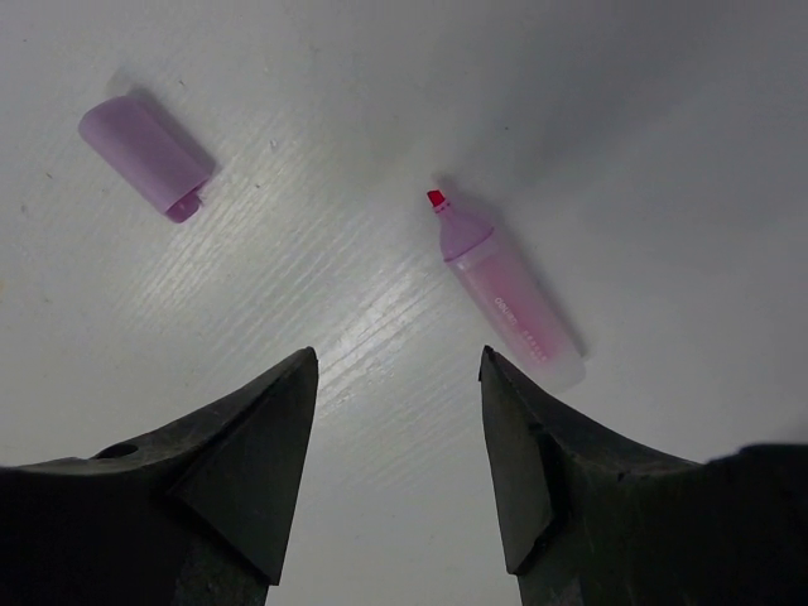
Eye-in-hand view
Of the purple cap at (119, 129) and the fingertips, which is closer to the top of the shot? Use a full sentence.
The purple cap at (119, 129) is nearer the top of the shot than the fingertips.

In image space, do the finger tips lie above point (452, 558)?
Yes.

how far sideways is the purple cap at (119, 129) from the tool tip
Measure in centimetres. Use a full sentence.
The TCP must translate sideways to align with the purple cap at (119, 129), by 10cm to the left.

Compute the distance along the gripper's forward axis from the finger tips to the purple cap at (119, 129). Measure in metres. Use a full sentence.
Along the tool axis, the purple cap at (119, 129) sits beyond the tool tip by 0.07m.

